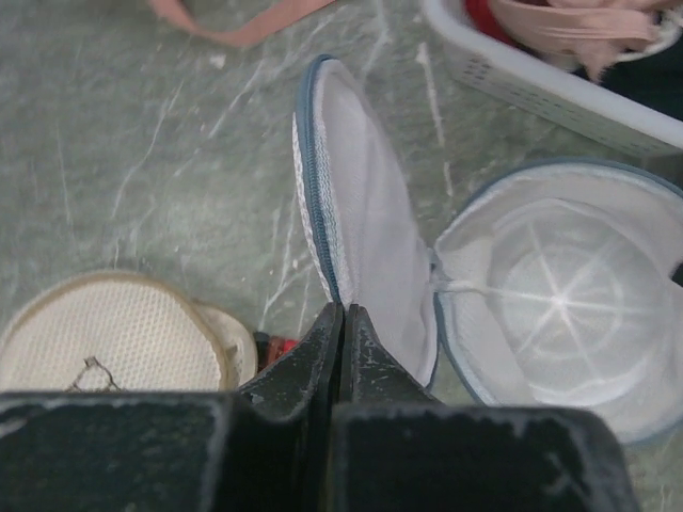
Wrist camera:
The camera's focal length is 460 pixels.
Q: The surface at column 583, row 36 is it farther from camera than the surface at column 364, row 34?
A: No
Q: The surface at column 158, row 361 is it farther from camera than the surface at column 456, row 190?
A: No
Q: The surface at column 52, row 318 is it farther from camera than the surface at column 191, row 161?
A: No
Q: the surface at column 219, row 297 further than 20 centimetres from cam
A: Yes
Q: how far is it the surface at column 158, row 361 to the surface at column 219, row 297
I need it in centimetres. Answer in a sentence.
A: My estimate is 6.7 centimetres.
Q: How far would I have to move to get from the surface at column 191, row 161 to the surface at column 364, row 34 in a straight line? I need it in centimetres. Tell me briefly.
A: ~18.7 centimetres
